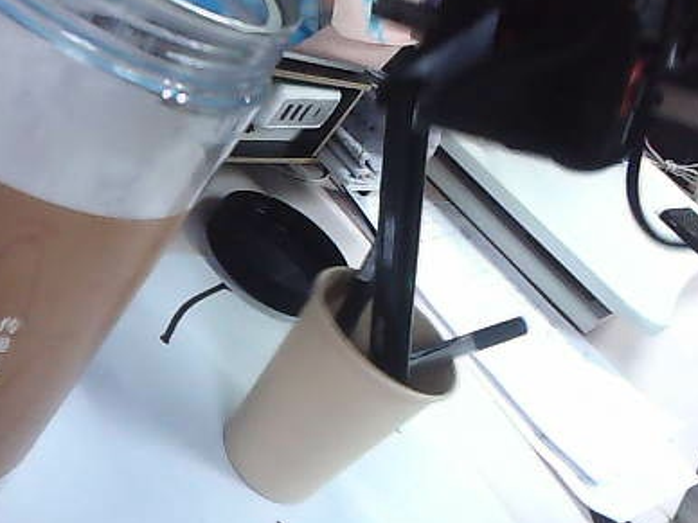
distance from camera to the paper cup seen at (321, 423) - 334 mm.
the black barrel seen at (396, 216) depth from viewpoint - 306 mm.
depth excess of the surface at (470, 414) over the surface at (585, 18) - 249 mm.
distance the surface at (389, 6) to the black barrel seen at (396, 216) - 124 mm.
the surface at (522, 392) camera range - 593 mm.
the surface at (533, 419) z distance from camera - 573 mm.
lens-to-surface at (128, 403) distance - 355 mm.
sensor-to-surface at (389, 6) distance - 380 mm.
